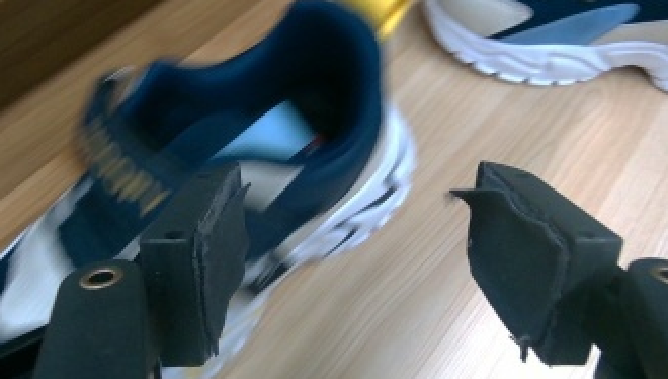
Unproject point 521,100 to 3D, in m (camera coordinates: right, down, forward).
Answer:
(0.112, -0.053, 0.267)

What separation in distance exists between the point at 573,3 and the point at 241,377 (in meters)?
0.249

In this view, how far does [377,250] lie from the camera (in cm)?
22.0

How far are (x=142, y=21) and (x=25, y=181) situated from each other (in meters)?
0.128

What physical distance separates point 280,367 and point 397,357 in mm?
53

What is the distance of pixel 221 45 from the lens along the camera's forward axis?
0.928 ft

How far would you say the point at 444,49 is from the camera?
0.286 meters

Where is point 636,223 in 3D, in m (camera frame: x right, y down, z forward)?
(0.158, 0.018, 0.229)

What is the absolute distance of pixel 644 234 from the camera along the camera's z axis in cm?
22.6

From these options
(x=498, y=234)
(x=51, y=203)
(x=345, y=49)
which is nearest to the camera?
(x=498, y=234)

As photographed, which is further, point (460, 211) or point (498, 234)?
point (460, 211)

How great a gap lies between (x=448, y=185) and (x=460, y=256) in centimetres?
4.0

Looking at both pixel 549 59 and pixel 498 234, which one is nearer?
pixel 498 234

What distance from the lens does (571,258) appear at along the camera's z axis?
76 mm

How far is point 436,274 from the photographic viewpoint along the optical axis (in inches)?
8.44

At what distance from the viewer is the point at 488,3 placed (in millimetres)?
245

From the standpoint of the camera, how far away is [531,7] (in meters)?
0.239

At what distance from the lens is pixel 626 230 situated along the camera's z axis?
0.746 ft

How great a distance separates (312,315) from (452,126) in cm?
13.5

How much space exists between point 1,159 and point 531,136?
0.299 meters

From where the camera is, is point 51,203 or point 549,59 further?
point 549,59

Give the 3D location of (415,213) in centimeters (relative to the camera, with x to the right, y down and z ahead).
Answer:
(4.3, 1.3, 23.0)

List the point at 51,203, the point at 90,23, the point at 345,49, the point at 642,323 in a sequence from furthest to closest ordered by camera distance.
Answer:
the point at 90,23 → the point at 51,203 → the point at 345,49 → the point at 642,323
